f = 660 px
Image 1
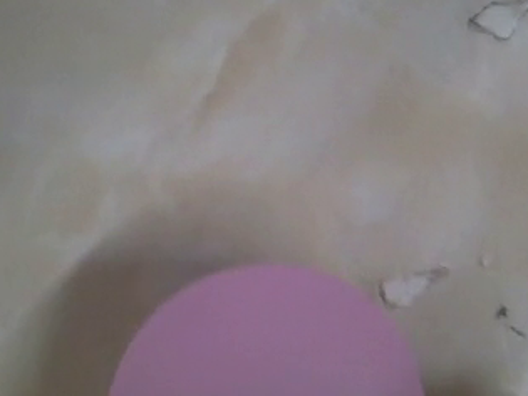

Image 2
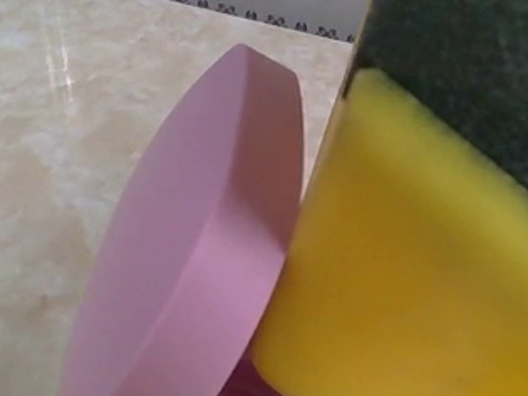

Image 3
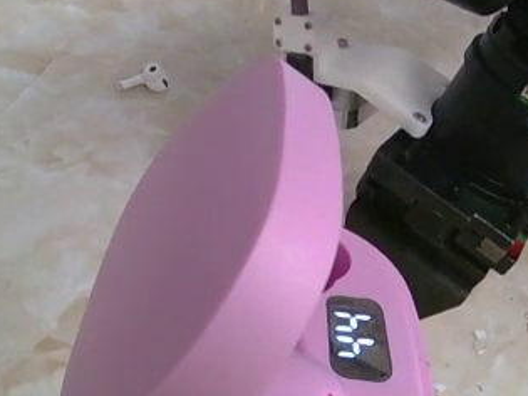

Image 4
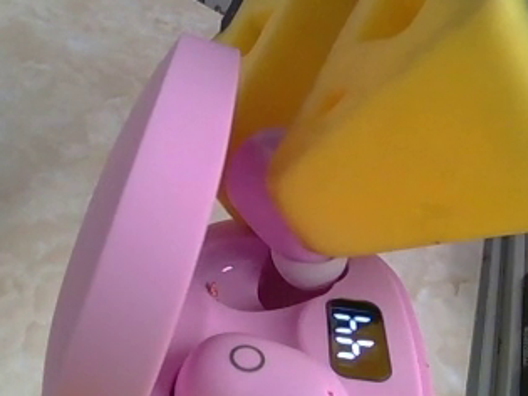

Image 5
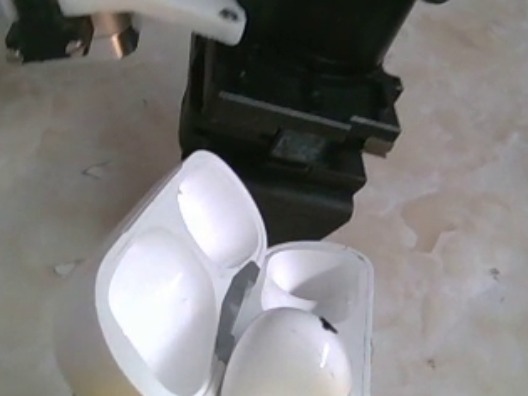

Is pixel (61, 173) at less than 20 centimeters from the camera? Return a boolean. False
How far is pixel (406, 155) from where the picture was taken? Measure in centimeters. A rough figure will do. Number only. 36
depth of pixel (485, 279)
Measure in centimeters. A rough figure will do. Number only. 32
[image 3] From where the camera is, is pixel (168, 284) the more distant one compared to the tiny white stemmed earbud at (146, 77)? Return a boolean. False
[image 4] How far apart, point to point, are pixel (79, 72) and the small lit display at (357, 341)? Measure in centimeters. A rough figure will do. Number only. 47
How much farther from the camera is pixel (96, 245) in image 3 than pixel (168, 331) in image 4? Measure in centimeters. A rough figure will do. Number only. 27
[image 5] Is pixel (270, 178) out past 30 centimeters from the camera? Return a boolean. False
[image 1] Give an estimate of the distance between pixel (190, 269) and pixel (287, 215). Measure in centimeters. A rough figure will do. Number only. 2
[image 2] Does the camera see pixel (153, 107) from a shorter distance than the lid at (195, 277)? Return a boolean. False
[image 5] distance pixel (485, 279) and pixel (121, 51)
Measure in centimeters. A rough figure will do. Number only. 21
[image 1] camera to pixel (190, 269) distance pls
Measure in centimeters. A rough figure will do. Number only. 10
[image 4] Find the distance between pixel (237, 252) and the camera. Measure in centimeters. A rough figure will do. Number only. 10
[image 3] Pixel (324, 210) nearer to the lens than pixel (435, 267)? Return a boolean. True
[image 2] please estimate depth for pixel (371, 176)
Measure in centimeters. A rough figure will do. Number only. 5
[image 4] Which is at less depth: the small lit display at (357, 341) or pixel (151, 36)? small lit display at (357, 341)
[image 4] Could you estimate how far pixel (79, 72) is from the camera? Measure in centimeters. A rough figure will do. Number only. 52
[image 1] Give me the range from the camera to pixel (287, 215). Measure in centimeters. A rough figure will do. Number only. 11
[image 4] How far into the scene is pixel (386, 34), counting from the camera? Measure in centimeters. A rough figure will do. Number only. 9
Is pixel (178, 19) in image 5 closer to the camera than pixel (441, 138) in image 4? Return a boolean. False
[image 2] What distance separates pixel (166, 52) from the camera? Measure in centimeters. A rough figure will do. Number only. 59
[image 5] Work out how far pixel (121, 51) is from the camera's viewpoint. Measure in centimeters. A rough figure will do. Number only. 21
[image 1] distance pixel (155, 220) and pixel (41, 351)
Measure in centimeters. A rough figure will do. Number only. 3
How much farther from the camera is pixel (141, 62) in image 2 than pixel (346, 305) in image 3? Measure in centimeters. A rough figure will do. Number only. 48
